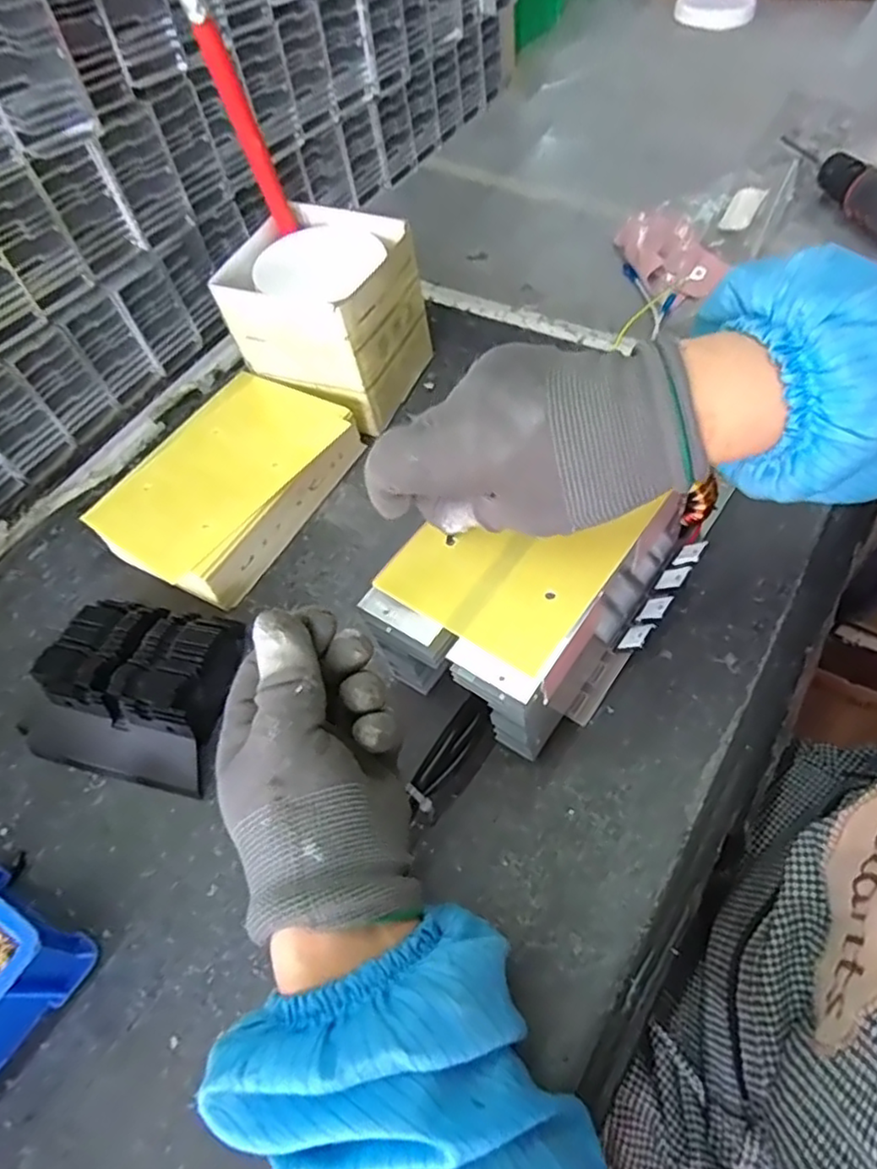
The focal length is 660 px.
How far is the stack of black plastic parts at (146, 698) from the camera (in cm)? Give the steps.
Edges: (32, 665), (222, 714)
True span ≈ 11.8 cm
Span in pixels = √((222 - 32)² + (714 - 665)²) = 196 px
Distance = focal length × true span / span in pixels = 660 × 11.8 / 196 = 39.7 cm
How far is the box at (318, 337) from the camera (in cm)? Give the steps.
Edges: (360, 212), (362, 434)
True span ≈ 17.0 cm
Span in pixels = √((362 - 360)² + (434 - 212)²) = 222 px
Distance = focal length × true span / span in pixels = 660 × 17.0 / 222 = 50.5 cm
